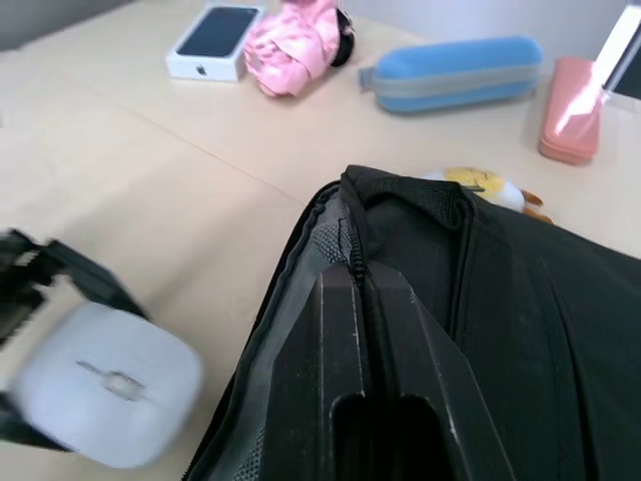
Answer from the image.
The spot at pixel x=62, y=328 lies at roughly 18.9 cm from the camera.
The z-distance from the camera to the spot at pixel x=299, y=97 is 47.0 cm.
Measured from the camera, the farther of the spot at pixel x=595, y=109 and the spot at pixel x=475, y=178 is the spot at pixel x=595, y=109.
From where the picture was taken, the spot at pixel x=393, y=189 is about 13.2 cm away.
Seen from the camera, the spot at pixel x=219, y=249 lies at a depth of 31.8 cm.
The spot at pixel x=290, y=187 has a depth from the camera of 36.9 cm.
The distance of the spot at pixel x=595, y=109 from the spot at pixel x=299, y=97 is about 33.0 cm.
